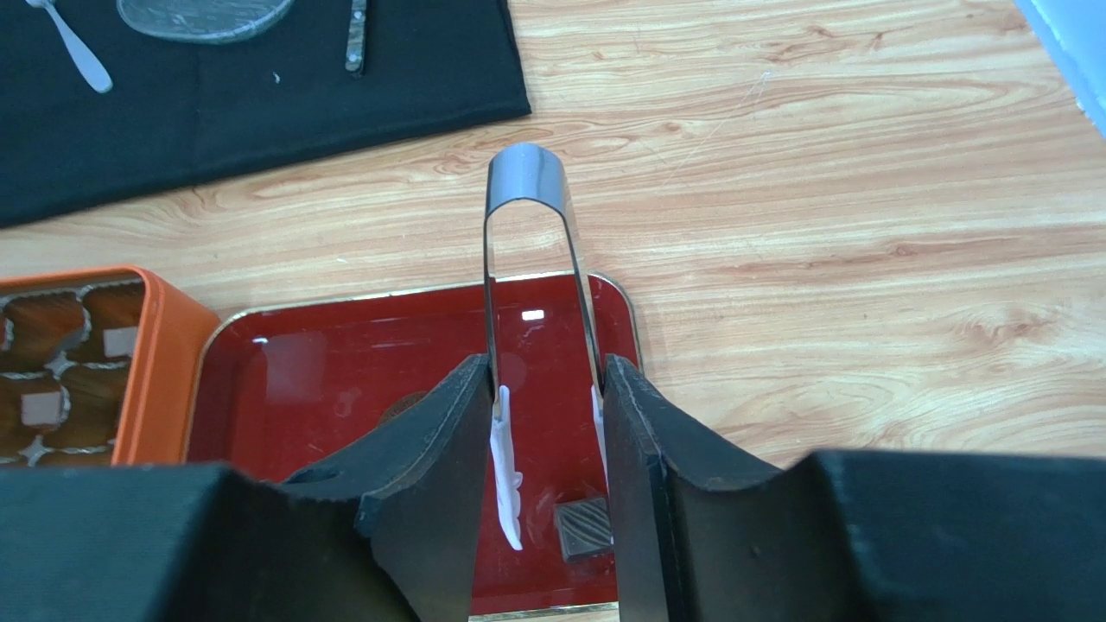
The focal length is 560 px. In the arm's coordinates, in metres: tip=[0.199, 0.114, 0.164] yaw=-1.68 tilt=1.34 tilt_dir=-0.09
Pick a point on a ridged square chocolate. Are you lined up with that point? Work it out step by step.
Ridged square chocolate: pixel (584, 528)
Spot straight below the gripper: (571, 471)
Gap right in the picture ≈ 0.006 m
Gap up in the picture ≈ -0.028 m
Picture right, in the arm's axes = (cos(yaw), sin(yaw)) = (cos(-1.68), sin(-1.68)) = (-0.109, -0.994)
Picture up, in the arm's axes = (-sin(yaw), cos(yaw)) = (0.994, -0.109)
Move = gap right × picture right + gap up × picture up = 0.006 × (-0.109, -0.994) + (-0.028) × (0.994, -0.109) = (-0.028, -0.003) m
Target = tip + move = (0.199, 0.114) + (-0.028, -0.003) = (0.171, 0.111) m
Length of the move = √((-0.028)² + (-0.003)²) = 0.028 m
Lined up (within 0.02 m)? 0.028 ≥ 0.02, so no
